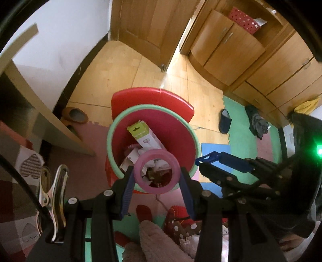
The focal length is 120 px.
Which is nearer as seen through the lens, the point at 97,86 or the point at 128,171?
the point at 128,171

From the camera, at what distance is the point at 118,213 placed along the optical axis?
0.209ft

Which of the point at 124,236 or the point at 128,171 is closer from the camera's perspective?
the point at 128,171

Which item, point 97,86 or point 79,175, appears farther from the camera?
point 97,86

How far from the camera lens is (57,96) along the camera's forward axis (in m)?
0.62

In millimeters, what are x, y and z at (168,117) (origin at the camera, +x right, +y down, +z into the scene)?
(39, -63, 387)

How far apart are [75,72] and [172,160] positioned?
108.2cm

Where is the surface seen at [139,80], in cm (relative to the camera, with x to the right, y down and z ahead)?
(-13.6, -49.5, 97.7)

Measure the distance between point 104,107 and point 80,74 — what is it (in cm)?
43.6

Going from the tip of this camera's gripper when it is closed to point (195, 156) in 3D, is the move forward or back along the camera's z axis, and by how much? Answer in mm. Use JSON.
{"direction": "forward", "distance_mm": 186}

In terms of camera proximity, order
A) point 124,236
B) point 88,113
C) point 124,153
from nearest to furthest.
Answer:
1. point 124,153
2. point 124,236
3. point 88,113

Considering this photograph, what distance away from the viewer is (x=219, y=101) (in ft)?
3.69

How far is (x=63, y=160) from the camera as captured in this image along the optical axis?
65.3 centimetres

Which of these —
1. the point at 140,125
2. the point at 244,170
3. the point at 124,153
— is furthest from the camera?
the point at 124,153

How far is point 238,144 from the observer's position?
1026 millimetres

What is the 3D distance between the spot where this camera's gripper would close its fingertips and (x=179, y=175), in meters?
0.03

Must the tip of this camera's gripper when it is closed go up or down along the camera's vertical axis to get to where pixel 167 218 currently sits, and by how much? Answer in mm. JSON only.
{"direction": "down", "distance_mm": 425}

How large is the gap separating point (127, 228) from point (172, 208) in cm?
32.8

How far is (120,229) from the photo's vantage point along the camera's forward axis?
609 millimetres

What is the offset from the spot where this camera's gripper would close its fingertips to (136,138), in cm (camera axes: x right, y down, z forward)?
(-6.0, -3.3, 26.0)

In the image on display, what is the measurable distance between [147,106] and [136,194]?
0.58 metres

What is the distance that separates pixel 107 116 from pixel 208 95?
3.134 feet

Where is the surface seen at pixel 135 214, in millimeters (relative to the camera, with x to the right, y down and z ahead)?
(-128, 485, 665)

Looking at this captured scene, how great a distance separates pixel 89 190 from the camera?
64.7 centimetres

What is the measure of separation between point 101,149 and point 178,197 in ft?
1.99

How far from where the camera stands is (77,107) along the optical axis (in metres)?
0.78

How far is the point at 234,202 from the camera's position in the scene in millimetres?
66
